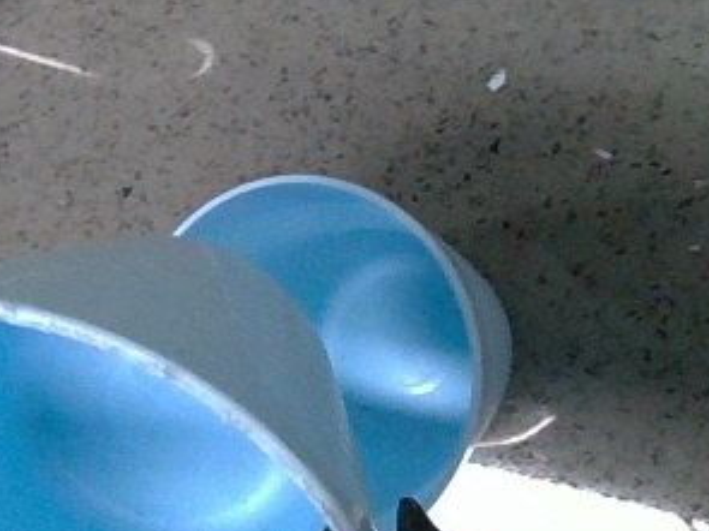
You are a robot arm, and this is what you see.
Input: Can you see the standing cup? Yes or no?
Output: yes
